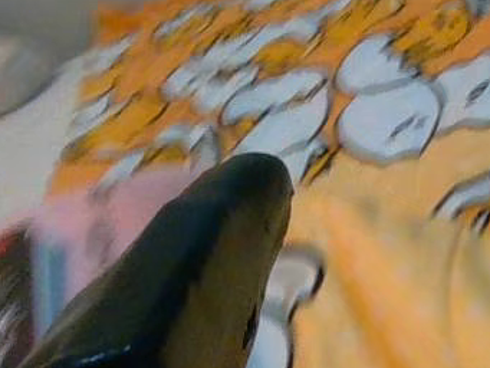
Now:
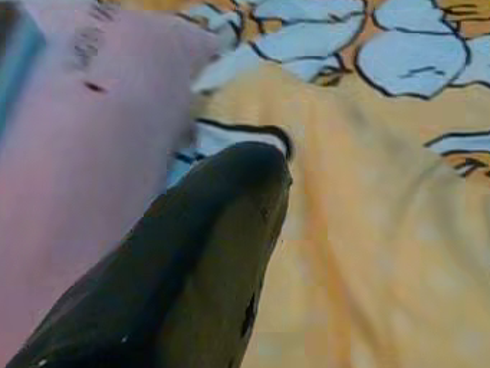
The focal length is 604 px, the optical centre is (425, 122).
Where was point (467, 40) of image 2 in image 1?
[432, 82]
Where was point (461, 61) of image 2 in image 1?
[435, 105]
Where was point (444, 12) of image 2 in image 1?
[400, 58]
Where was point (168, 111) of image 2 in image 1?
hidden
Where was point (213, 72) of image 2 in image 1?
hidden
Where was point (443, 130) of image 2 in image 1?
[447, 185]
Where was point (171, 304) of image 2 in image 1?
on the gripper
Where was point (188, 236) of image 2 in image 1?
on the gripper
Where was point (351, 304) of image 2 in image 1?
out of view
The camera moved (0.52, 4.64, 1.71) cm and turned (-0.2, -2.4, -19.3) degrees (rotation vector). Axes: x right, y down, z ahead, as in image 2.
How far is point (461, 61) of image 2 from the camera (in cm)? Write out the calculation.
Match in image 1: (435, 105)
Lens distortion: small
Without the rotation = (435, 105) rotated by (0.2, 2.4, 19.3) degrees = (465, 111)
Shift in y = 111 - 61 = 50 px
Pixels from centre = 111 - 122 = -11 px
Depth = (focal length * move down - pixels from centre * move ahead) / shift = (604 * 4.64 - (-11) * 1.71) / 50 = (2802.56 - (-18.81)) / 50 = 2821.37 / 50 = 56.4 cm
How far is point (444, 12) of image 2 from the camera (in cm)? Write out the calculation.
Match in image 1: (400, 58)
Lens distortion: small
Without the rotation = (400, 58) rotated by (0.2, 2.4, 19.3) degrees = (448, 55)
Shift in y = 55 - 12 = 43 px
Pixels from centre = 55 - 122 = -67 px
Depth = (focal length * move down - pixels from centre * move ahead) / shift = (604 * 4.64 - (-67) * 1.71) / 43 = (2802.56 - (-114.57)) / 43 = 2917.13 / 43 = 67.8 cm
